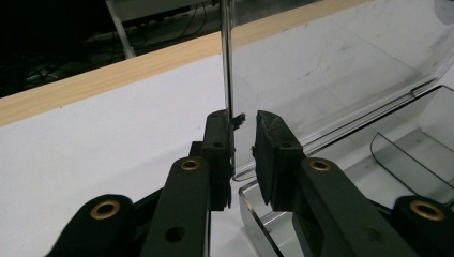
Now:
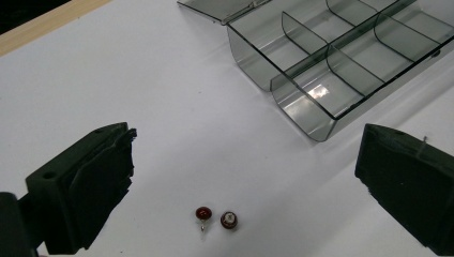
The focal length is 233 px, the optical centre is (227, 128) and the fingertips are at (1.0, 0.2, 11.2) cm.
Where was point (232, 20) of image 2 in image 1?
[245, 187]
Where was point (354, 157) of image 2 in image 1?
out of view
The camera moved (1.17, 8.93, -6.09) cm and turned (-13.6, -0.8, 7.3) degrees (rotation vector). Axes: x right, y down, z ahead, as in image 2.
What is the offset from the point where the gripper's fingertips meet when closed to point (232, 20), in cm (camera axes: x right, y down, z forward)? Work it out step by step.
Match in image 1: (245, 187)
Lens distortion: small
Without the rotation = (245, 187) rotated by (13.6, 0.8, -7.3) degrees = (251, 128)
Disparity in y = 128 - 20 = 108 px
Pixels from centre = 128 - 128 = 0 px
Depth = (focal length * move down - pixels from centre * move ahead) / disparity = (233 * 8.93 - 0 * (-6.09)) / 108 = (2080.69 - 0) / 108 = 2080.69 / 108 = 19.3 cm
Right of the camera = (x - centre x) * depth / focal length = (232 - 227) * 19.3 / 233 = 0.4 cm
Down from the camera = (y - centre y) * depth / focal length = (20 - 128) * 19.3 / 233 = -8.9 cm
Offset = (right, down, depth) - fingertips = (0.4, -8.9, 19.3) - (1.0, 0.2, 11.2) = (-0.6, -9.1, 8.1) cm
Between the fingers? no
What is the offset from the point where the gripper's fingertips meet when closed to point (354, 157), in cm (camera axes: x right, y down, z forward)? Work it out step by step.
Match in image 1: out of view, so can't triangulate
Estimated depth ≈ 17.3 cm
Right of the camera ≈ 9.6 cm
Down from the camera ≈ 2.2 cm
Offset = (right, down, depth) - fingertips = (9.6, 2.2, 17.3) - (1.0, 0.2, 11.2) = (8.6, 2.0, 6.1) cm
Between the fingers? no
